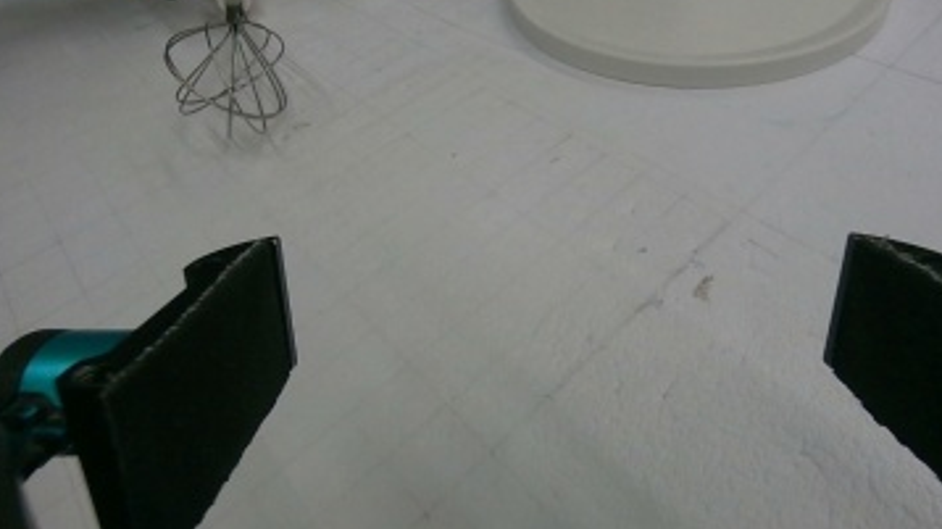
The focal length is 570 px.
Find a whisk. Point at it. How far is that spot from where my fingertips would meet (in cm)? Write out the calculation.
Where the fingertips would meet: pixel (541, 267), depth ≈ 11.2 cm
Whisk: pixel (232, 82), depth ≈ 31.2 cm
Ahead = object depth − fingertip depth = 31.2 − 11.2 = 20.0 cm
Right of the fingertips ≈ -15.3 cm
Down from the fingertips ≈ -8.9 cm
Distance = √(ahead² + right² + down²) = √(20.0² + (-15.3)² + (-8.9)²) = 26.7 cm
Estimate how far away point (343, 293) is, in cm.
20.6
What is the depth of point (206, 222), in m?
0.24
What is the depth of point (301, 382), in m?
0.18
